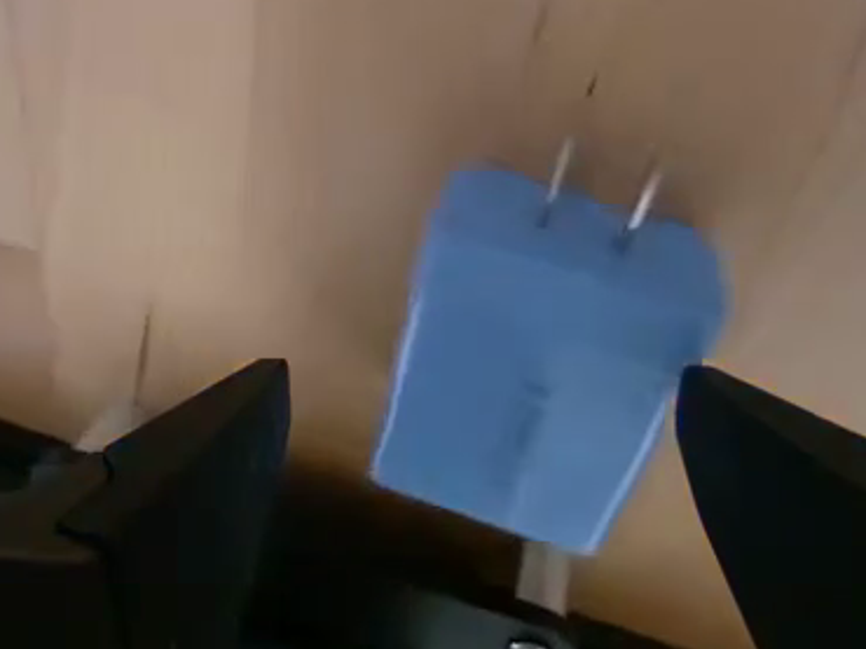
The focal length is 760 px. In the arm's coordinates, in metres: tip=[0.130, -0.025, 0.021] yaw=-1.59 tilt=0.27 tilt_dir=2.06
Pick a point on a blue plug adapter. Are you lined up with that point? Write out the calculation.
Blue plug adapter: at (548, 354)
Spot straight below the gripper: (488, 363)
Error right in the picture ≈ 0.009 m
Error up in the picture ≈ 0.003 m
Picture right, in the arm's axes = (cos(yaw), sin(yaw)) = (cos(-1.59), sin(-1.59)) = (-0.019, -1.000)
Picture up, in the arm's axes = (-sin(yaw), cos(yaw)) = (1.000, -0.019)
Move = error right · picture right + error up · picture up = 0.009 · (-0.019, -1.000) + 0.003 · (1.000, -0.019) = (0.003, -0.009) m
Target = tip + move = (0.130, -0.025) + (0.003, -0.009) = (0.133, -0.034) m
Distance to move = √(0.003² + (-0.009)²) = 0.009 m
Lined up (within 0.02 m)? 0.009 < 0.02, so yes
